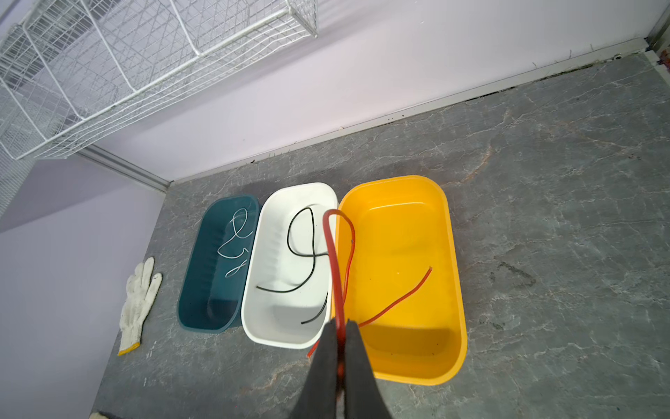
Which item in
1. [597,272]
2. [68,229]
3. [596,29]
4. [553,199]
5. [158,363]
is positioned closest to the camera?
[597,272]

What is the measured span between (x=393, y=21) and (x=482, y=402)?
1.634 ft

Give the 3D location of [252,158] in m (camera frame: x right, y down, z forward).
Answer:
(-0.240, -0.113, 0.652)

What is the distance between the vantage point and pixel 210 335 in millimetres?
474

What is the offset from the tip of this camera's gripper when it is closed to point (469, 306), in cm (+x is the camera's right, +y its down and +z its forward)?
(17.7, 8.2, 22.1)

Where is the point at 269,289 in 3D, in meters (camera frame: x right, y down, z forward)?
(-0.128, 0.153, 0.435)

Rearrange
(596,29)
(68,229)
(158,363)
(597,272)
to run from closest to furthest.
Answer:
(597,272), (596,29), (158,363), (68,229)

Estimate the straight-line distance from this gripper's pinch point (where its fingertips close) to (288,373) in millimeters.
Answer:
365

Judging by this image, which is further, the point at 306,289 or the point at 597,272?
the point at 306,289

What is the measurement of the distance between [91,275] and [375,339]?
29.53 inches

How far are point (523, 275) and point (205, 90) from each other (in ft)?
2.056

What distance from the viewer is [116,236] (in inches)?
26.60

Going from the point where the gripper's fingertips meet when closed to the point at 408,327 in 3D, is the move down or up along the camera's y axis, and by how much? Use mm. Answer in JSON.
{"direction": "down", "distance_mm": 116}

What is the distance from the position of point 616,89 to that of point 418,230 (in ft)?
1.121

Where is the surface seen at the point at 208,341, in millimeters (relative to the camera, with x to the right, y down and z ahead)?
(-262, 263, 471)

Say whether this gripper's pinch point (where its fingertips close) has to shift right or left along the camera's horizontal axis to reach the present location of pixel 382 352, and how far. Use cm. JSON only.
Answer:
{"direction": "right", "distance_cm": 6.3}

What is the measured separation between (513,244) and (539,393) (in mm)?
157

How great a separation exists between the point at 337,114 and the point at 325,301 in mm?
365

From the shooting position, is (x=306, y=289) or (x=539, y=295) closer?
(x=539, y=295)

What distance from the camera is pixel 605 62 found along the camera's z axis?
372 mm

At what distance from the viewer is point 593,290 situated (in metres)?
0.273

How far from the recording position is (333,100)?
0.494m

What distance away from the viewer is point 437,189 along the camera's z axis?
324 millimetres

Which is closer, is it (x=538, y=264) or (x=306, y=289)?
(x=538, y=264)

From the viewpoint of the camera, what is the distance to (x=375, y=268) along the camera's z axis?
38.1 centimetres

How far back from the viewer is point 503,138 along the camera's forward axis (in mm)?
381

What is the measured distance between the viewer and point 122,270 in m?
0.670
